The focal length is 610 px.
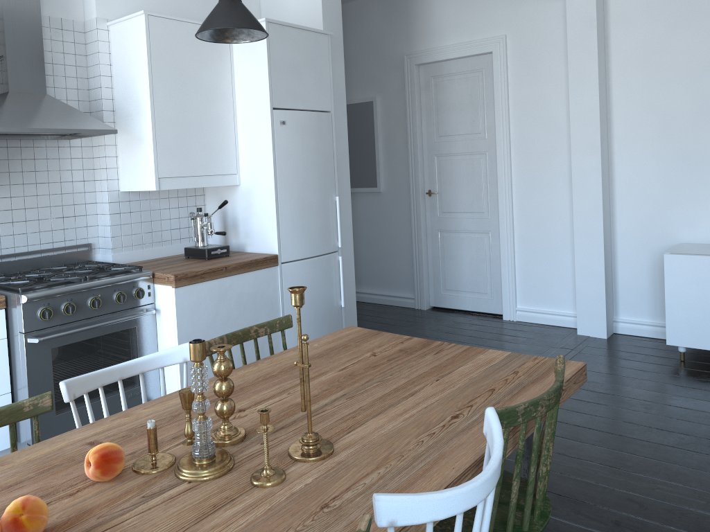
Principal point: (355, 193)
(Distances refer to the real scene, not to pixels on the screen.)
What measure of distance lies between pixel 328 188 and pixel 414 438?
2819 millimetres

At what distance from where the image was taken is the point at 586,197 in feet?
15.4

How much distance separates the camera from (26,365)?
9.38 ft

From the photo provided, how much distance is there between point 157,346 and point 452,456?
7.84ft

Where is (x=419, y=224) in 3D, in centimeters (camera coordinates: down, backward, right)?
(30, -586, 62)

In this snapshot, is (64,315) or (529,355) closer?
(529,355)

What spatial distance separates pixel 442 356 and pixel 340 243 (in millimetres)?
2164

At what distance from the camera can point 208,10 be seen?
14.3 ft

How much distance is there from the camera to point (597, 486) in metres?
2.60

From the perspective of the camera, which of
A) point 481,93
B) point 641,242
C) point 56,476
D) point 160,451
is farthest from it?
point 481,93

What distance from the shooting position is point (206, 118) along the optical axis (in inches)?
152

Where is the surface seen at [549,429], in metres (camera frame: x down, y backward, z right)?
(0.62, -1.59, 0.51)

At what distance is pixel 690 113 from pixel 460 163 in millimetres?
1926

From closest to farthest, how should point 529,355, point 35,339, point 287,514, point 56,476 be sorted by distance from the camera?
point 287,514
point 56,476
point 529,355
point 35,339

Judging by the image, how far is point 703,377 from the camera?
12.4 feet

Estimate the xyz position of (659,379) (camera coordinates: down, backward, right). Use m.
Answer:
(1.16, -3.79, 1.89)

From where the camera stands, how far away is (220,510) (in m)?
1.27

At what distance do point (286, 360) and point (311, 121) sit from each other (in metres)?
2.19

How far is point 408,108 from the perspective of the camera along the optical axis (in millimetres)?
5855

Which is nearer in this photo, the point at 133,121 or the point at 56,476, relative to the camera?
the point at 56,476

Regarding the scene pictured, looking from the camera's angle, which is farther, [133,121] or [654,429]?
[133,121]

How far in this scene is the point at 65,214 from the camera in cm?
368

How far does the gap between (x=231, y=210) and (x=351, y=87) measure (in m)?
2.59
